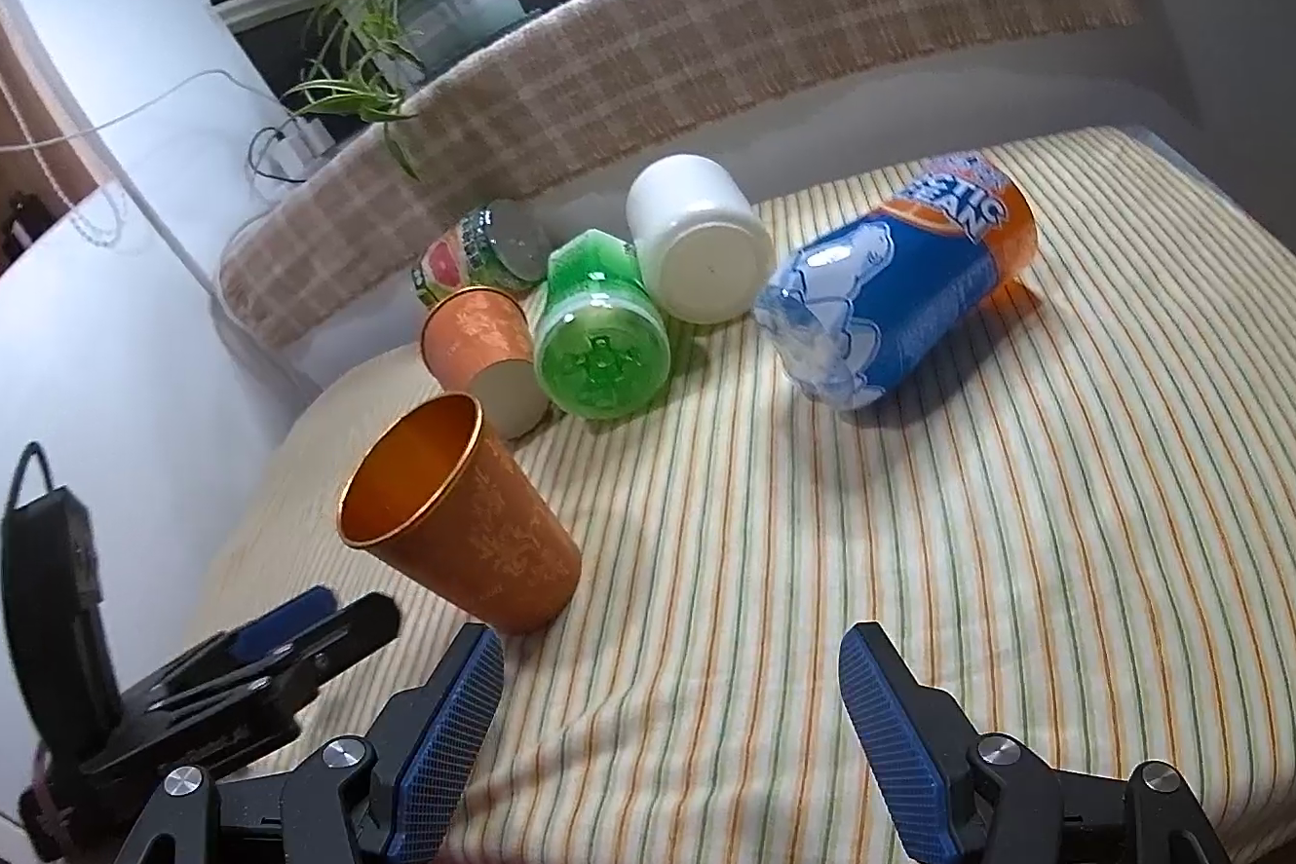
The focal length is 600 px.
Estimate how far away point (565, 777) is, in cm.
18.7
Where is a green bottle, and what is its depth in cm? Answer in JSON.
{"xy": [604, 356], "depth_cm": 27.6}
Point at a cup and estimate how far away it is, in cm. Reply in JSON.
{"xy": [437, 498], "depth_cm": 18.2}
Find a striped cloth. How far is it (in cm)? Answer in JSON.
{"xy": [1151, 510], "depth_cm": 15.1}
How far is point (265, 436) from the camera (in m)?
0.597
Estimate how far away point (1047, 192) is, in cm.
27.6
